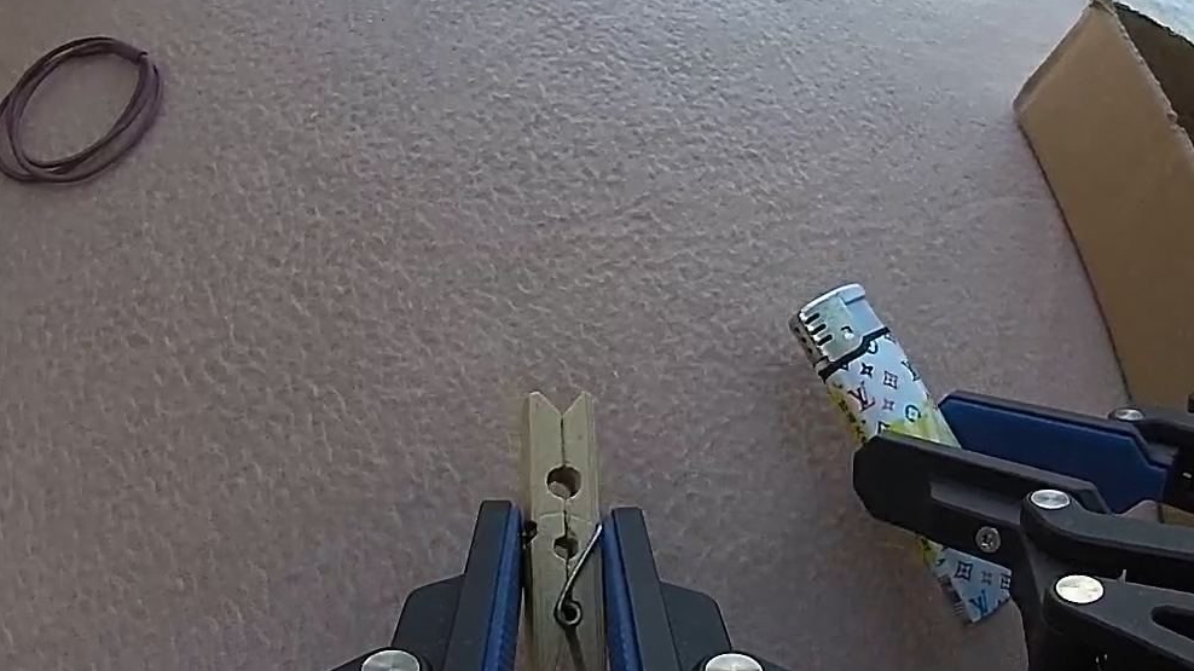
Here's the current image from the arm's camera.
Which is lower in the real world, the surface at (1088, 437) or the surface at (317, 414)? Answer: The surface at (317, 414) is lower.
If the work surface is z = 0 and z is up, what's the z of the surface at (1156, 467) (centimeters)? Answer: Its height is 6 centimeters.
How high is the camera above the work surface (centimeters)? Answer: The camera is at 15 centimeters.
